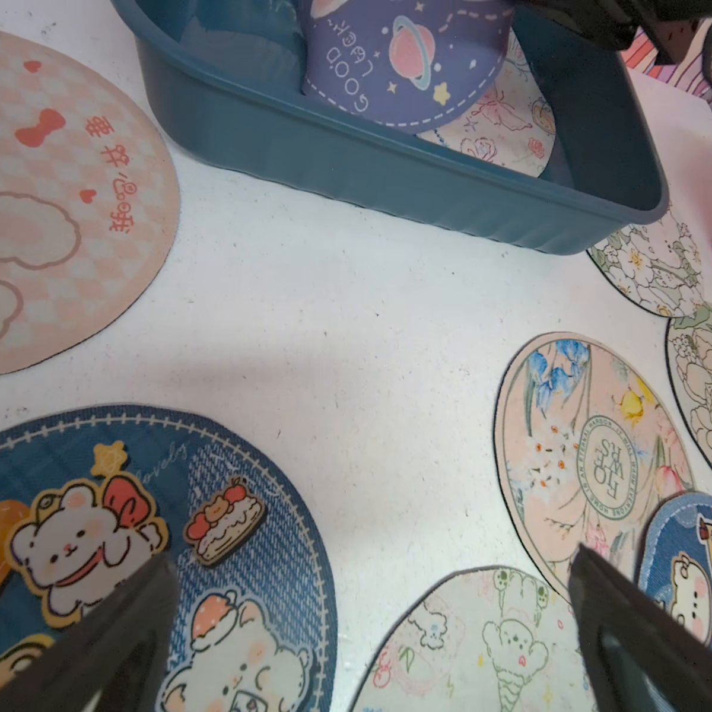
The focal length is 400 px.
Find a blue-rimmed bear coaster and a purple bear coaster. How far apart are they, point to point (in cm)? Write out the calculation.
Blue-rimmed bear coaster: at (0, 544), depth ≈ 14.4 cm
Purple bear coaster: at (404, 60), depth ≈ 26.5 cm
Difference in the image plane ≈ 29.3 cm
Depth difference = 26.5 - 14.4 = 12.1 cm
Total distance = sqrt(difference in the image plane^2 + depth difference^2) = sqrt(29.3^2 + 12.1^2) = 31.7 cm
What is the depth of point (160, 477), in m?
0.170
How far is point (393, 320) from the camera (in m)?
0.244
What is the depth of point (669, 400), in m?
0.322
